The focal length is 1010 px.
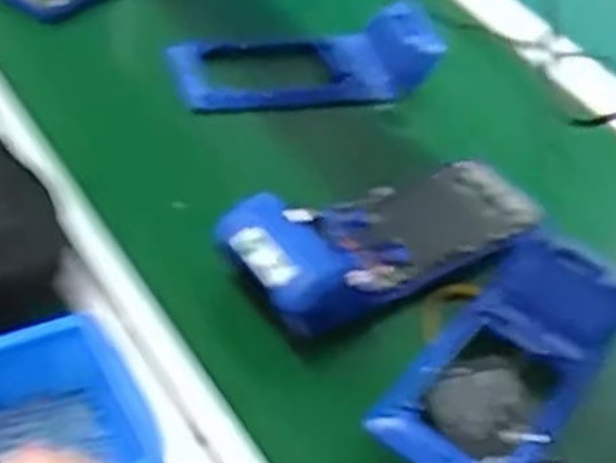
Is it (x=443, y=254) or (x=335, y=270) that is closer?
(x=335, y=270)

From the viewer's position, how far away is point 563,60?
0.805 metres

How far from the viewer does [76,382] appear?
501 millimetres

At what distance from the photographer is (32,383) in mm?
487

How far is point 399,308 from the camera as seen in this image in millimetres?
615

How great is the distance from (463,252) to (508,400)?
12.1cm

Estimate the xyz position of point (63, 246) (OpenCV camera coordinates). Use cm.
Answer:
(-13.2, 0.8, 54.3)

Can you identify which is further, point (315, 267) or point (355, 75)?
point (355, 75)

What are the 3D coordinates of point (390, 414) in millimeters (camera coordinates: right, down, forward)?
(42, 94, 518)

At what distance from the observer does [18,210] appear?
21.27 inches

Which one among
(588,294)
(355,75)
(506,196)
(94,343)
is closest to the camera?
(94,343)

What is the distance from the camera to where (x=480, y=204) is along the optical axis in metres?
0.683

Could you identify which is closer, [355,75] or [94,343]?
[94,343]

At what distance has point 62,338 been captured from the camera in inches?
18.80

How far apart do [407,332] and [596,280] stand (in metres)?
0.114

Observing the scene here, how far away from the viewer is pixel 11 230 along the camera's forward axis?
1.736ft

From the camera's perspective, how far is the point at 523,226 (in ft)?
2.189

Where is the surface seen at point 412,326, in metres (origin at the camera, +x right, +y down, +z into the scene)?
(0.063, 0.058, 0.615)

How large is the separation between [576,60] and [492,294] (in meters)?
0.277

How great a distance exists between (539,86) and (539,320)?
0.260m

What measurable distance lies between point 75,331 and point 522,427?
0.796 ft

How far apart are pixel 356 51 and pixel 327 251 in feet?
0.815

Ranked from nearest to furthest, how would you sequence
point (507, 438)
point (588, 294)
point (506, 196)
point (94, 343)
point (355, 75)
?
1. point (94, 343)
2. point (507, 438)
3. point (588, 294)
4. point (506, 196)
5. point (355, 75)
